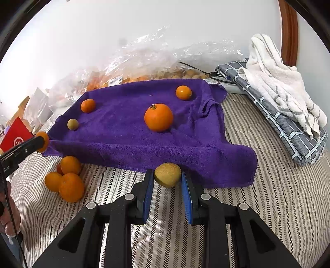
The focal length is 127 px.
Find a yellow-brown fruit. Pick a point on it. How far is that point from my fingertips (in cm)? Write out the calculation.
Where the fingertips would meet: at (168, 174), depth ≈ 12.9 cm
Yellow-brown fruit: at (167, 174), depth ≈ 10.6 cm
Forward = object depth - fingertip depth = 10.6 - 12.9 = -2.3 cm
Right of the fingertips ≈ -0.1 cm
Down from the fingertips ≈ -0.7 cm
Straight-line distance = √(forward² + right² + down²) = √((-2.3)² + (-0.1)² + (-0.7)²) = 2.4 cm
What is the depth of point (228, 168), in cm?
11.6
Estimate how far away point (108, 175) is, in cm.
15.0
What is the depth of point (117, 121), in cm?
22.5
